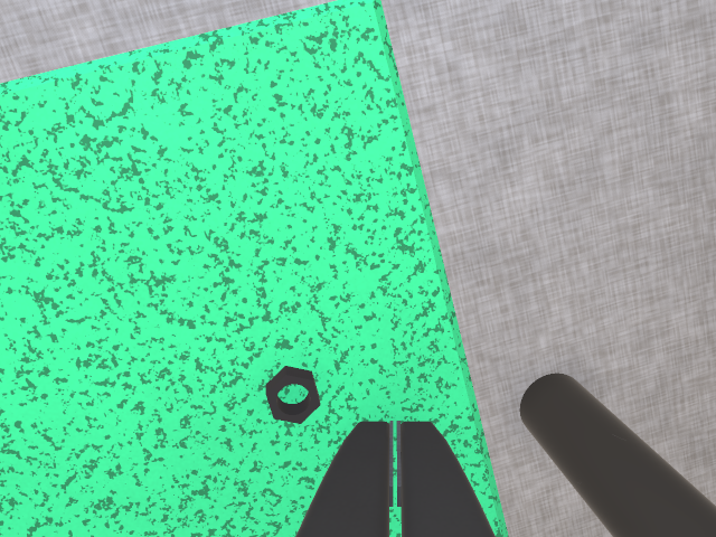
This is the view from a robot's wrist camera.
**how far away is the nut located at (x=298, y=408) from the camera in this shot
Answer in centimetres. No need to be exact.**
13 centimetres

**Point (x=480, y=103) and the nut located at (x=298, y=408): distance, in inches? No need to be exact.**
26 inches

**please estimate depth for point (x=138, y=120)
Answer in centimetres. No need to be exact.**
12 centimetres

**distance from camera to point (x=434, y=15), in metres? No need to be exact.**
0.71 metres

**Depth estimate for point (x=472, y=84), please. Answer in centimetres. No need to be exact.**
73 centimetres

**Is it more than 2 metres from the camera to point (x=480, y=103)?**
No

